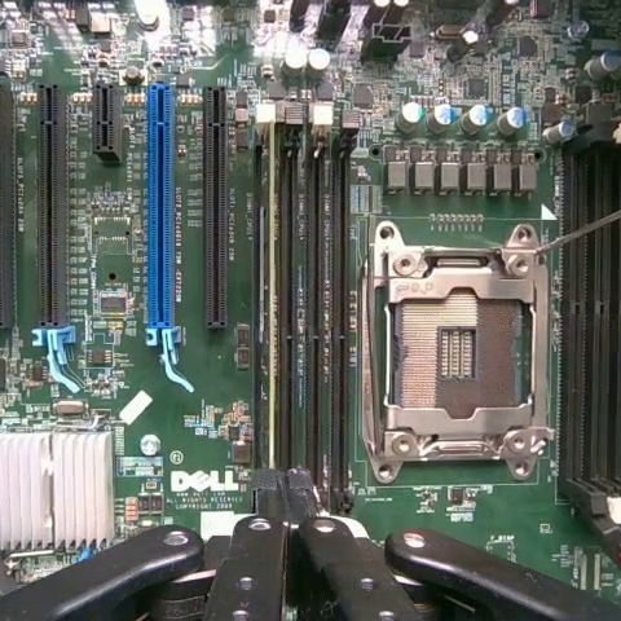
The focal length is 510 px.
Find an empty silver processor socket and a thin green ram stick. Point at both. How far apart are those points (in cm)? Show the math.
Empty silver processor socket: at (458, 351), depth ≈ 20.2 cm
Thin green ram stick: at (273, 298), depth ≈ 19.7 cm
Gap across the image ≈ 7.7 cm
Depth gap = 20.2 - 19.7 = 0.5 cm
Distance = √(gap across the image² + depth gap²) = √(7.7² + 0.5²) = 7.7 cm
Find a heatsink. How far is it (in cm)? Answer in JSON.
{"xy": [48, 487], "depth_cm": 19.0}
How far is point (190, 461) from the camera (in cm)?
20.0
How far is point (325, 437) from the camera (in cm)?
19.9
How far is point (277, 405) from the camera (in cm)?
19.8
